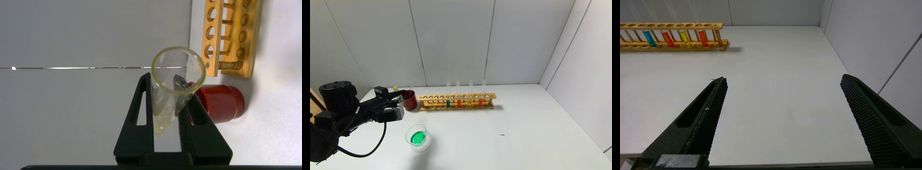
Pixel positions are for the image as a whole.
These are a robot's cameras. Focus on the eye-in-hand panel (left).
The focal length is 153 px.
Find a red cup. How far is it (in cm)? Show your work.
Position in the image: (219, 104)
Opposite edges: (212, 84), (234, 118)
Apparent span = √((234 − 212)² + (118 − 84)²) = 40 px
Physical span ≈ 7.6 cm
Depth = focal length × physical span ÷ apparent span = 153 × 7.6 ÷ 40 = 29.1 cm
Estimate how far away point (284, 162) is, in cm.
23.5
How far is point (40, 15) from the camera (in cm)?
35.8
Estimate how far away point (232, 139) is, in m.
0.326
